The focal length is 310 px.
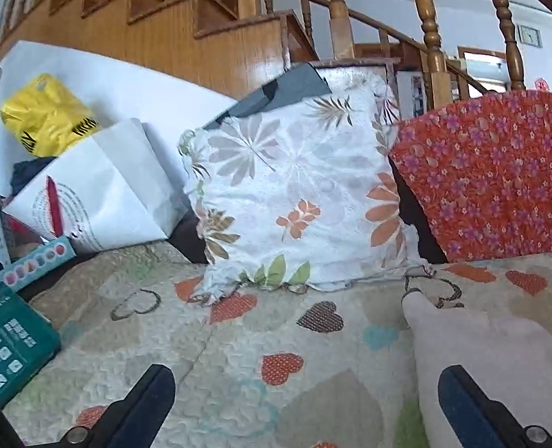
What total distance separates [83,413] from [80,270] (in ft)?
1.310

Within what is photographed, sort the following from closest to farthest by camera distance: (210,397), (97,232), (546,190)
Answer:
(210,397) → (546,190) → (97,232)

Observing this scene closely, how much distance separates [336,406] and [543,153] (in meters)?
0.651

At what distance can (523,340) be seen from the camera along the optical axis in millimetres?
245

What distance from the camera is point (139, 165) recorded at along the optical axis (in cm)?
73.1

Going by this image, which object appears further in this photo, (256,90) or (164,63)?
(164,63)

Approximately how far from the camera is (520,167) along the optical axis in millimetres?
500

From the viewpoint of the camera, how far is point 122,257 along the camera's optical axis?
700mm

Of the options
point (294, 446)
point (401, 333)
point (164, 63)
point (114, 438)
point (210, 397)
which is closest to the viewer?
point (114, 438)

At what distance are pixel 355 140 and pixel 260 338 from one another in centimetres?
38.0

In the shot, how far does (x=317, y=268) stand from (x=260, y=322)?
14.5 centimetres

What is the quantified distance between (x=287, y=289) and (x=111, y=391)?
34.1 cm

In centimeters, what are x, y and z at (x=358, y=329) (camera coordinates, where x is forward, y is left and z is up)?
(40.8, -11.6, -14.7)

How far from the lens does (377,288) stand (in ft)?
1.651

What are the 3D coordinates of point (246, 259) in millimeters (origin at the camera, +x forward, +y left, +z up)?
(573, 56, -65)

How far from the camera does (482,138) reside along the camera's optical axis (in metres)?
0.515

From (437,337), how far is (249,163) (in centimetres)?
46.5

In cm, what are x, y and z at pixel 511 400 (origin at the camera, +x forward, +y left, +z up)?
(17.8, -20.4, -14.6)

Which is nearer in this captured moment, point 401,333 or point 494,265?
point 401,333

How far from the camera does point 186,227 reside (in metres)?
0.764

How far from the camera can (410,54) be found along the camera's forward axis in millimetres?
1752

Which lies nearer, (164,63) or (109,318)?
(109,318)

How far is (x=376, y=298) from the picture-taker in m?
0.475
